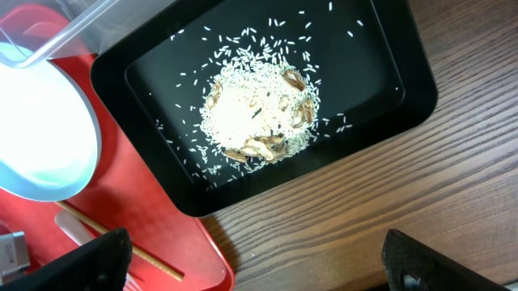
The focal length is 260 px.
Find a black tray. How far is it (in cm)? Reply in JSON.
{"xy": [378, 88], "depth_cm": 25.4}
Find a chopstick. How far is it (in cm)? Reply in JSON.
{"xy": [61, 203], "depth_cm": 34.5}
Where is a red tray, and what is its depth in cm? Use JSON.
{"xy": [123, 200], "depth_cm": 33.4}
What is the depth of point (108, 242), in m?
0.081
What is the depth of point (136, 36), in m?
0.233
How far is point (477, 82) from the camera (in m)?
0.245
